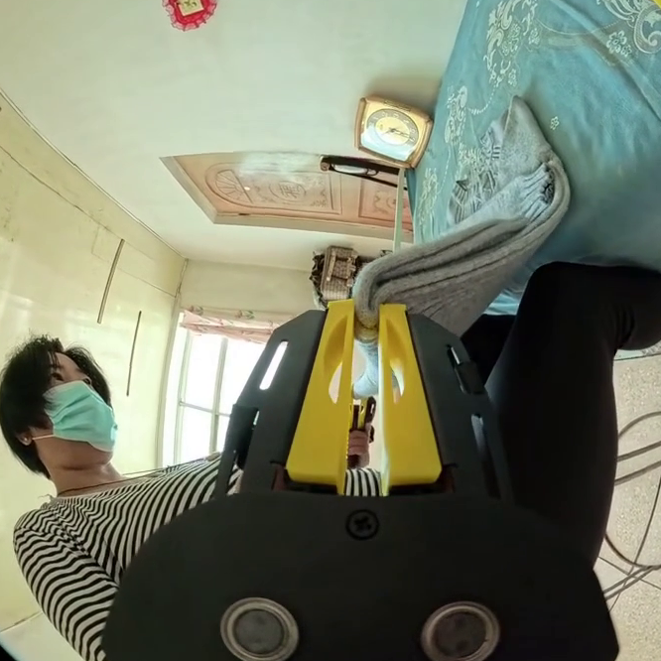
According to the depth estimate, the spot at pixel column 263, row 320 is 3.1 m from the camera.
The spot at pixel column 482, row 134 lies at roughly 0.5 m from the camera.
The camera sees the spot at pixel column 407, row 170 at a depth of 1.2 m.
